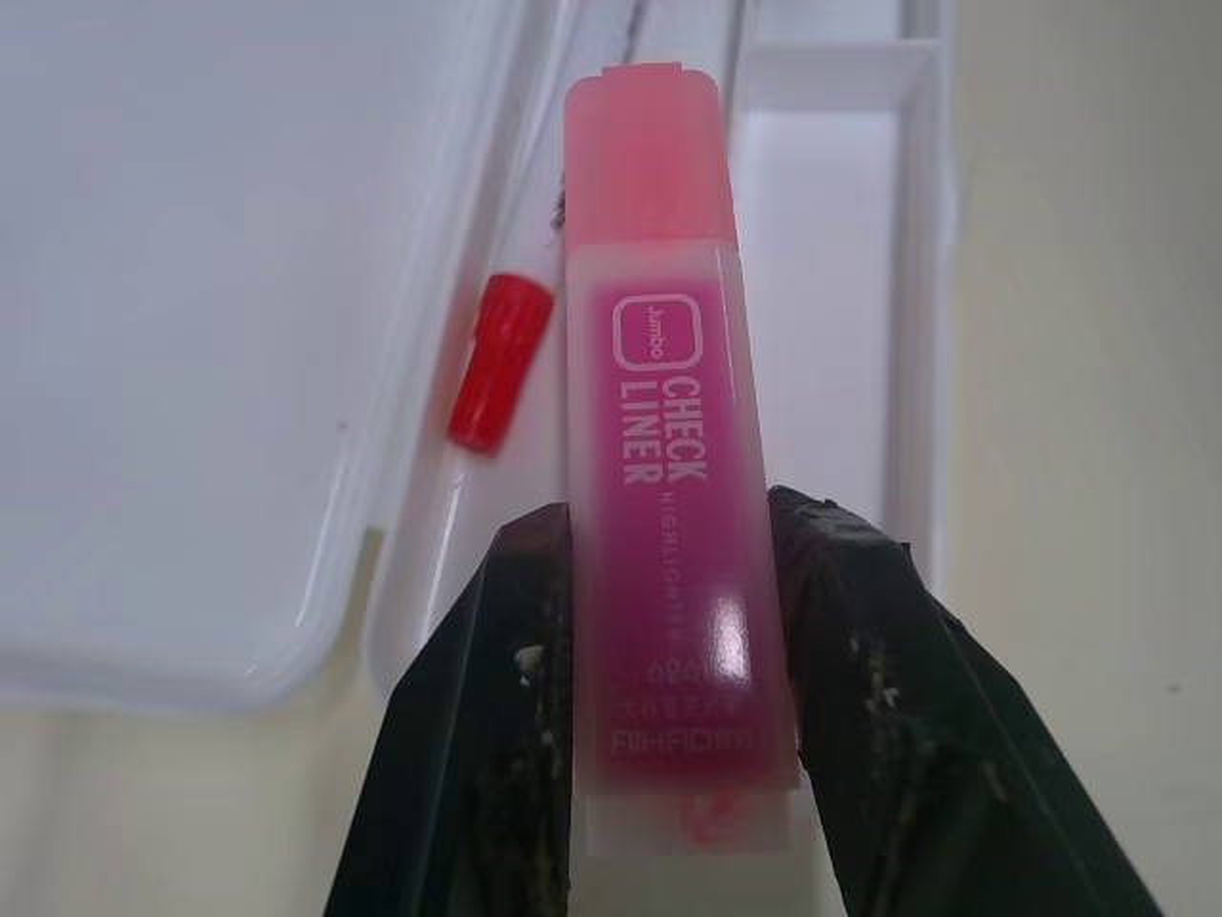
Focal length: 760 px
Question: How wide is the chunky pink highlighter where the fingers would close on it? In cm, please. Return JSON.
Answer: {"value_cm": 2.3}

